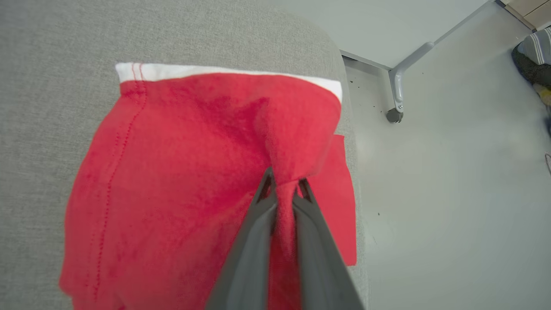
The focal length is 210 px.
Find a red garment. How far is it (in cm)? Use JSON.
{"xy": [196, 130], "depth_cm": 16.5}
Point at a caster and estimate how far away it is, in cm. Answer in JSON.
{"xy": [394, 115], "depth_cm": 85.2}
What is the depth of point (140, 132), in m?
0.162
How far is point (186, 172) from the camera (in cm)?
15.8
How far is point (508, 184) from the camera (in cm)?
109.6
